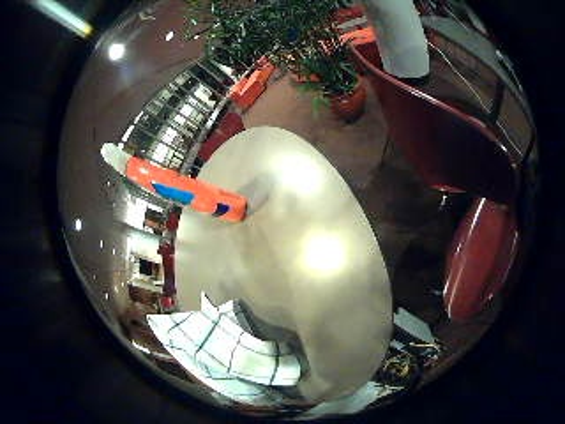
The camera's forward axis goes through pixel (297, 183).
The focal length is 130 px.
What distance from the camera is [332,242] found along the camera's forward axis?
0.134 meters

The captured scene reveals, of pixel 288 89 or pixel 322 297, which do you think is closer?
pixel 322 297

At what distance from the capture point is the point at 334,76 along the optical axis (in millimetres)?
741

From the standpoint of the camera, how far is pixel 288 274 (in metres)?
0.145

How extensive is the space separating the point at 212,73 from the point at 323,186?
6800 millimetres

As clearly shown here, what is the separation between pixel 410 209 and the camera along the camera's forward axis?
0.668m

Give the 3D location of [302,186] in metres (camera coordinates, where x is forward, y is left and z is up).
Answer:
(0.186, -0.004, -0.011)

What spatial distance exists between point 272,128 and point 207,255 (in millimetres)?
364

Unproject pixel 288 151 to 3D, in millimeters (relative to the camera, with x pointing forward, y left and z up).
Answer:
(232, 20, 49)

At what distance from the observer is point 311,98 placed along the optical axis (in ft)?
5.827

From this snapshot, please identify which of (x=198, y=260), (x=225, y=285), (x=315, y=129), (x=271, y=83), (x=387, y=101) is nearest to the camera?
(x=225, y=285)

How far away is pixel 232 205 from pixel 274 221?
80 mm

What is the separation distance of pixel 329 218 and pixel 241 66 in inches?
247.37

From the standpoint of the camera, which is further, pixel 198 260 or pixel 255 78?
pixel 255 78

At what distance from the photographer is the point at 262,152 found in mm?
283

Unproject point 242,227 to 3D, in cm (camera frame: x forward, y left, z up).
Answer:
(22.8, 10.6, -9.0)

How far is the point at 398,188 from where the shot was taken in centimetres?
76.0

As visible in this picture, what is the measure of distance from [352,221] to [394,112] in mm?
259

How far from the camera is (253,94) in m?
3.285

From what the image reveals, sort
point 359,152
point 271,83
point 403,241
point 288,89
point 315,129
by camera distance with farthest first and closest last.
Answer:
point 271,83 → point 288,89 → point 315,129 → point 359,152 → point 403,241

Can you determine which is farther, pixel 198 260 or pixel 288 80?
pixel 288 80

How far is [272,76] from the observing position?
371.8 cm

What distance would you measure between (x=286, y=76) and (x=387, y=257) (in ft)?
12.929
